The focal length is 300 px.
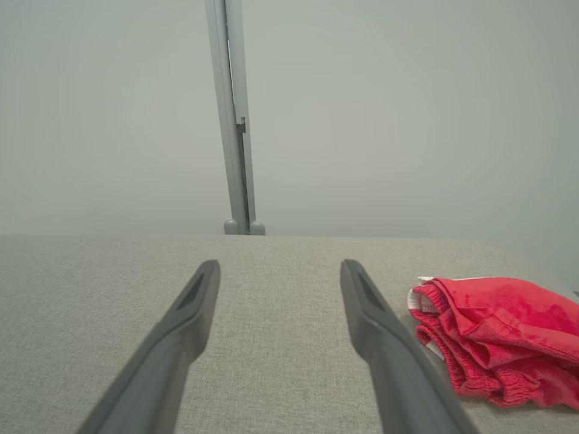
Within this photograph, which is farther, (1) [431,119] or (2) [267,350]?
(1) [431,119]

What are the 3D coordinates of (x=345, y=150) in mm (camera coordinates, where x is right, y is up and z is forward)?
(127, 152, 708)

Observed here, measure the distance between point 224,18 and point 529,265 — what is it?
2.274 ft

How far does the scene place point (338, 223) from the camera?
79.2 centimetres

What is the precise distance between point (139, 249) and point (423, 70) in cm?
63.1

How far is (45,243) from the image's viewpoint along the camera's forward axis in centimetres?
46.9

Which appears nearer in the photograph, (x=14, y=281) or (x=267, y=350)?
(x=267, y=350)

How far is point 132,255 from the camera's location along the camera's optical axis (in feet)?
1.375

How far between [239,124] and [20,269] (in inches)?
19.68

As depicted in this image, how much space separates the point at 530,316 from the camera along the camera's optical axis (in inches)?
10.36

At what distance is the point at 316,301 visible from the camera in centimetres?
32.4

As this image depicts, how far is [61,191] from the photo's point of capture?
0.801m

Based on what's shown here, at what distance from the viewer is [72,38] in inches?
25.14

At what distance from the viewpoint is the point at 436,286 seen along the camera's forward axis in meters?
0.278

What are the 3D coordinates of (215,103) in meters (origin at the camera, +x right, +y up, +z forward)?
(-0.171, 0.256, 0.689)

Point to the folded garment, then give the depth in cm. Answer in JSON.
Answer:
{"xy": [515, 338], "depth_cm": 20.6}

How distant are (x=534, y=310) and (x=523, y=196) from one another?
580 mm

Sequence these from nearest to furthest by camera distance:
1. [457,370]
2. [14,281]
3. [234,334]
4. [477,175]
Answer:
[457,370] → [234,334] → [14,281] → [477,175]
